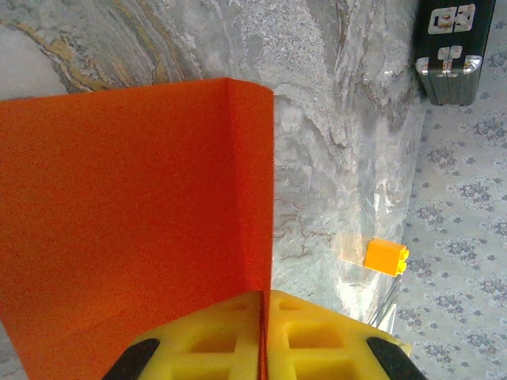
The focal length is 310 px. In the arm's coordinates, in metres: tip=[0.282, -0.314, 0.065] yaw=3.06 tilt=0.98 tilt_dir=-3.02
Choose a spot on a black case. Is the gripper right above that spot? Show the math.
Black case: at (453, 28)
Spot straight below the gripper: (165, 264)
Gap right in the image ~ 0.359 m
Gap up in the image ~ 0.137 m
Image right, in the arm's axes = (cos(yaw), sin(yaw)) = (cos(3.06), sin(3.06)) = (-0.997, 0.082)
Image up, in the arm's axes = (-sin(yaw), cos(yaw)) = (-0.082, -0.997)
Move = gap right * image right + gap up * image up = 0.359 * (-0.997, 0.082) + 0.137 * (-0.082, -0.997) = (-0.369, -0.107) m
Target = tip + move = (0.282, -0.314) + (-0.369, -0.107) = (-0.087, -0.421) m
Distance to move = sqrt((-0.369)**2 + (-0.107)**2) = 0.384 m
Lined up (within 0.02 m)? 0.384 >= 0.02, so no
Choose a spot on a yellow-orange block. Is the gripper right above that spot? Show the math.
Yellow-orange block: at (386, 256)
Spot straight below the gripper: (165, 264)
Gap right in the image ~ 0.291 m
Gap up in the image ~ -0.117 m, after correcting for the viewing angle (in raw pixels, the point is above the landing spot)
Image right, in the arm's axes = (cos(yaw), sin(yaw)) = (cos(3.06), sin(3.06)) = (-0.997, 0.082)
Image up, in the arm's axes = (-sin(yaw), cos(yaw)) = (-0.082, -0.997)
Move = gap right * image right + gap up * image up = 0.291 * (-0.997, 0.082) + (-0.117) * (-0.082, -0.997) = (-0.281, 0.141) m
Target = tip + move = (0.282, -0.314) + (-0.281, 0.141) = (0.001, -0.173) m
Distance to move = sqrt((-0.281)**2 + 0.141**2) = 0.314 m
Lined up (within 0.02 m)? 0.314 >= 0.02, so no
